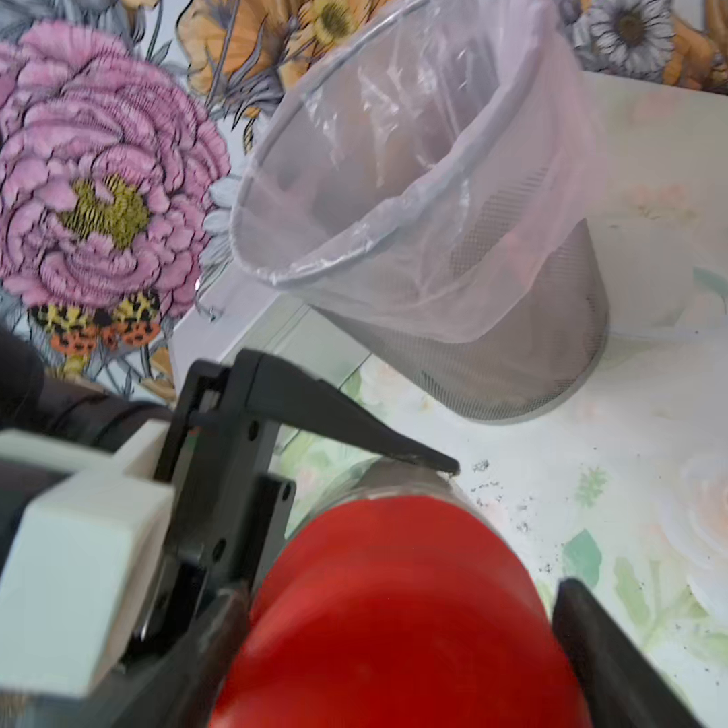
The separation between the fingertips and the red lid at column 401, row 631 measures 1.0 inches.
